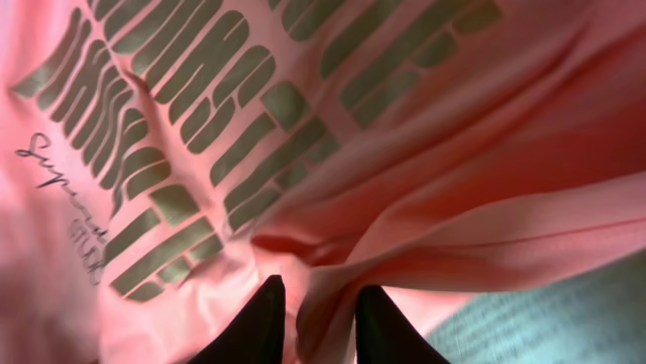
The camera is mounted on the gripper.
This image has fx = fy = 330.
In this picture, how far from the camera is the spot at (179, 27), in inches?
That's 6.3 in.
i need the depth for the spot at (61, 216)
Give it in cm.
Approximately 20.1 cm.
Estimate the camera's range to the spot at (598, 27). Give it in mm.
Maybe 100 mm.
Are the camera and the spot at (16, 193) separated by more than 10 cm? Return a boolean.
True
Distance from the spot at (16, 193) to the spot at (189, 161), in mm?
About 139 mm, straight-line.
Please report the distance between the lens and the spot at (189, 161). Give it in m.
0.162 m.
